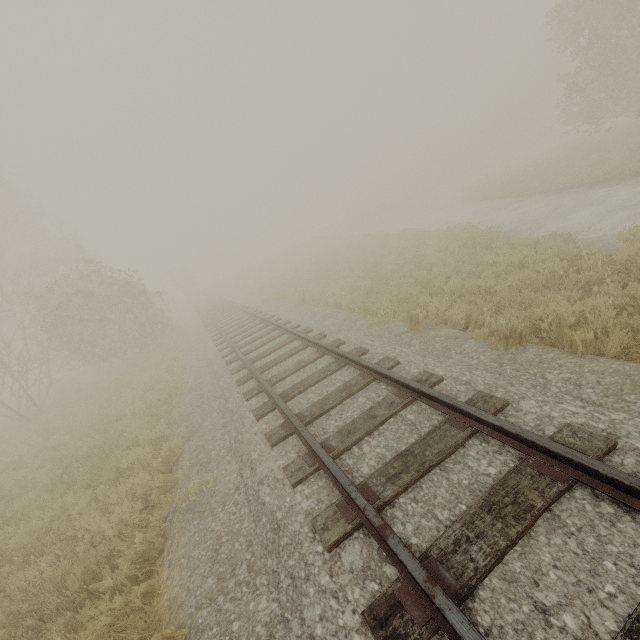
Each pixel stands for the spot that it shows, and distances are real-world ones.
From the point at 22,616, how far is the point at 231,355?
6.54 metres

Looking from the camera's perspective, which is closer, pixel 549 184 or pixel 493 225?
pixel 493 225

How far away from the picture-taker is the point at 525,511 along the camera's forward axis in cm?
250

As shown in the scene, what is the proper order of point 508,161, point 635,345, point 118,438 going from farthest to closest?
1. point 508,161
2. point 118,438
3. point 635,345

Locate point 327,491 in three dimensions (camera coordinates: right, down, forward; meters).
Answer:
(0.08, 1.90, 3.54)

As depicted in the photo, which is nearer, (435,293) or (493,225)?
(435,293)

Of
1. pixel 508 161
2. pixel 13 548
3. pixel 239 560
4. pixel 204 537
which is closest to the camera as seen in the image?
pixel 239 560

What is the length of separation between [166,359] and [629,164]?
22630 millimetres

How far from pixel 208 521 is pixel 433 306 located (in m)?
6.40

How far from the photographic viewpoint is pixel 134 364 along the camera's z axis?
17531 mm

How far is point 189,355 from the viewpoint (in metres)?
13.1

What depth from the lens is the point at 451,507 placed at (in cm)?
282

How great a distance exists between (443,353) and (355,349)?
1.77 metres

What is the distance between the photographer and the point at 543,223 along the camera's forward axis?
12.5 metres

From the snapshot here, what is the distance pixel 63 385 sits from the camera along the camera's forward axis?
65.2 ft

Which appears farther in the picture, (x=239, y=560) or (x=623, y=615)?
(x=239, y=560)

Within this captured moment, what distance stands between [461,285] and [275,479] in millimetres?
7073

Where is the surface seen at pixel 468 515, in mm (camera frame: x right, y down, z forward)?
(1228, 1617, 2646)

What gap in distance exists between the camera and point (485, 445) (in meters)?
3.28

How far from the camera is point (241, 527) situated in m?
3.77

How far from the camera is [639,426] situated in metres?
2.87

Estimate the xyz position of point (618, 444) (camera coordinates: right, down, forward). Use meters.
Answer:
(2.56, 1.07, 2.75)

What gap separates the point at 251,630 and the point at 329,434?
2151 mm
